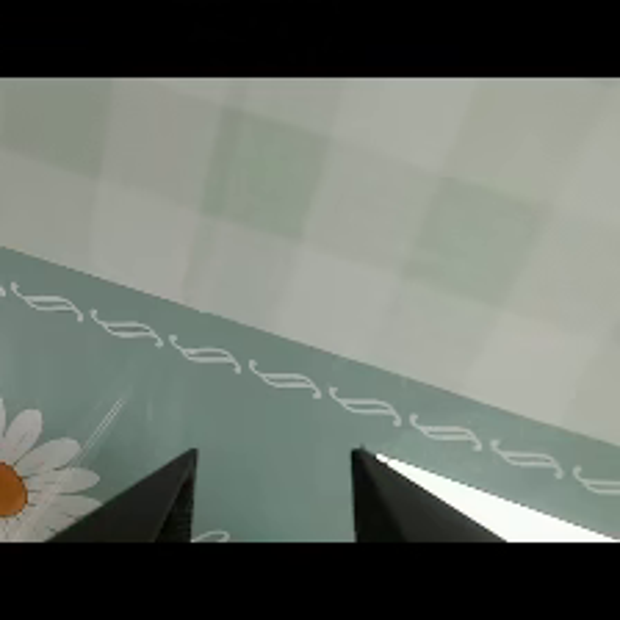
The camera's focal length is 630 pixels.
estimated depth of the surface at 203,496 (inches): 12.2
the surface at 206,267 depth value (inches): 10.0
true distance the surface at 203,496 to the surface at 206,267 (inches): 4.7
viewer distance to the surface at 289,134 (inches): 8.8
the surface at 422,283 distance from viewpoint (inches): 9.5
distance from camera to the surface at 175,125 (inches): 9.1
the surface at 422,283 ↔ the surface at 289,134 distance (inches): 2.9
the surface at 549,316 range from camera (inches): 9.4
